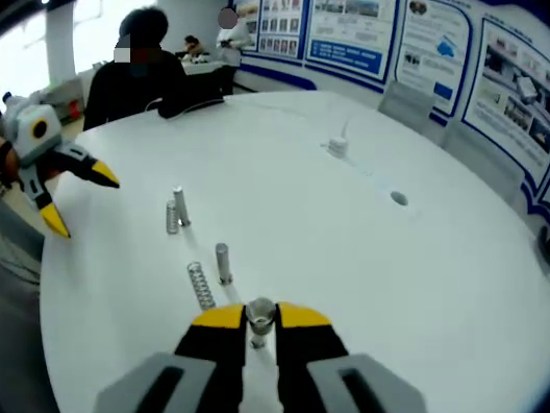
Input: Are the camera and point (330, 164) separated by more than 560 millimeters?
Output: No
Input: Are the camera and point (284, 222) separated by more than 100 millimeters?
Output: Yes
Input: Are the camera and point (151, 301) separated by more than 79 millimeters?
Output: Yes
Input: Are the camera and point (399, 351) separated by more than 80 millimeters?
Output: Yes
